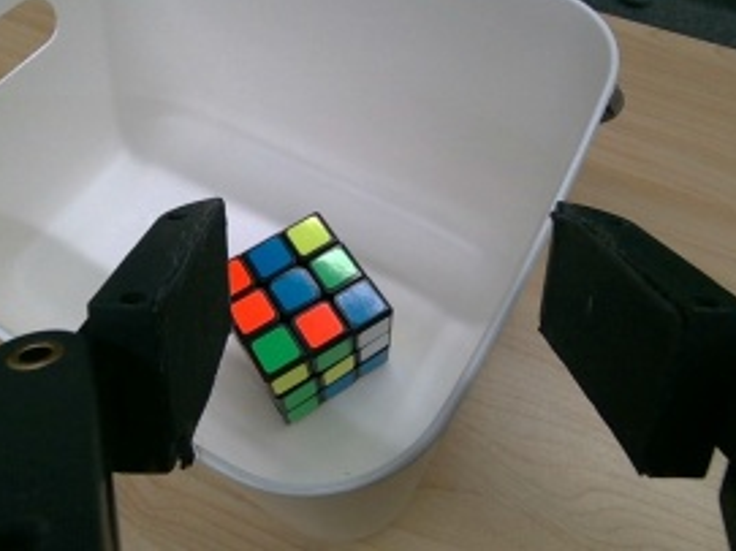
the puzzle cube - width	5.5 centimetres
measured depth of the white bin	30.3 centimetres
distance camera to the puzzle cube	23.4 centimetres
